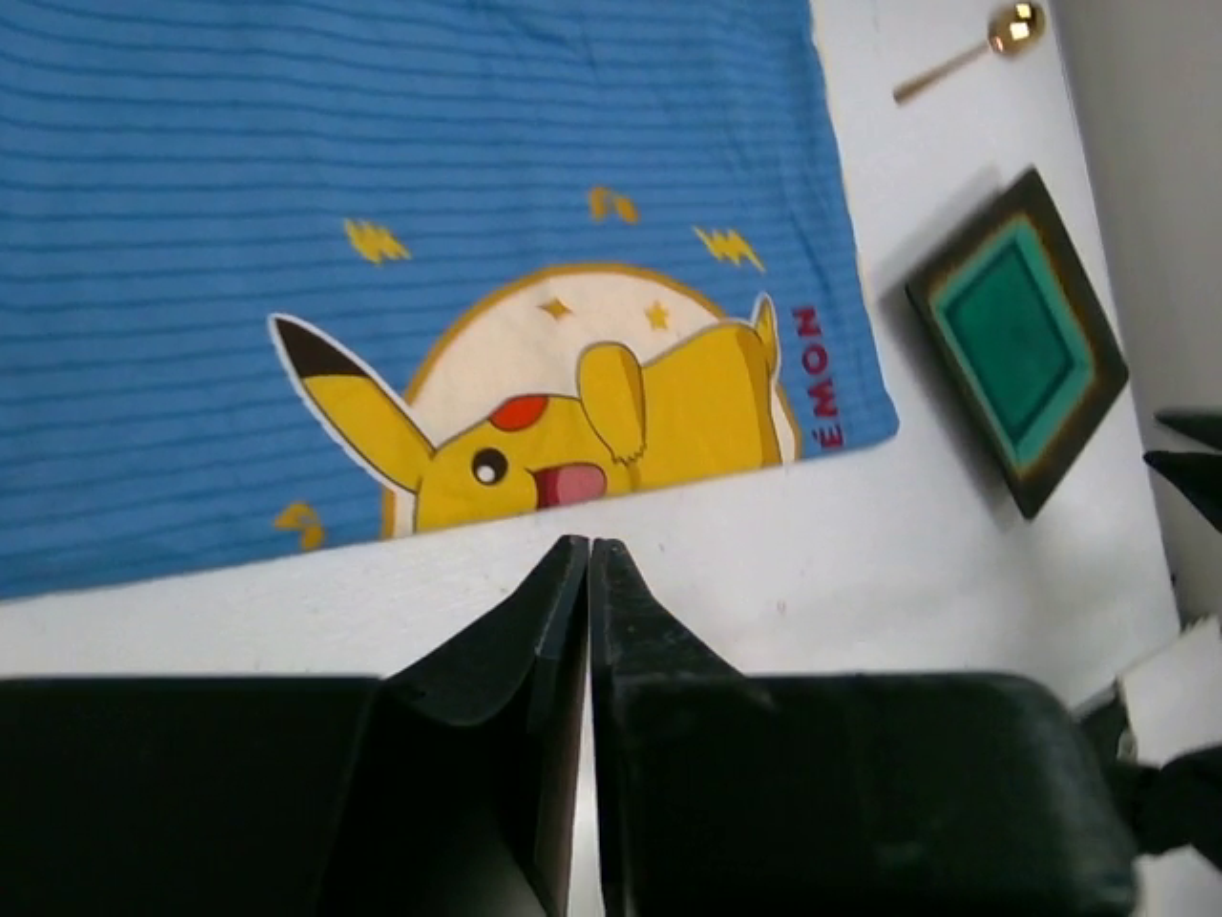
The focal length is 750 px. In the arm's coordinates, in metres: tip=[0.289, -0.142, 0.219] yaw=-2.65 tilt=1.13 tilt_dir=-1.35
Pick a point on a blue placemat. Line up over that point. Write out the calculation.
Blue placemat: pixel (548, 224)
Going straight down, the gripper lands at: (372, 575)
Error right in the image ≈ 0.078 m
Error up in the image ≈ 0.180 m
Image right, in the arm's axes = (cos(yaw), sin(yaw)) = (cos(-2.65), sin(-2.65)) = (-0.882, -0.472)
Image up, in the arm's axes = (-sin(yaw), cos(yaw)) = (0.472, -0.882)
Move = error right × image right + error up × image up = 0.078 × (-0.882, -0.472) + 0.180 × (0.472, -0.882) = (0.016, -0.196) m
Goal = tip + move = (0.289, -0.142) + (0.016, -0.196) = (0.305, -0.338) m
Distance to move = √(0.016² + (-0.196)²) = 0.197 m
Already lined up (within 0.02 m)? 0.197 ≥ 0.02, so no
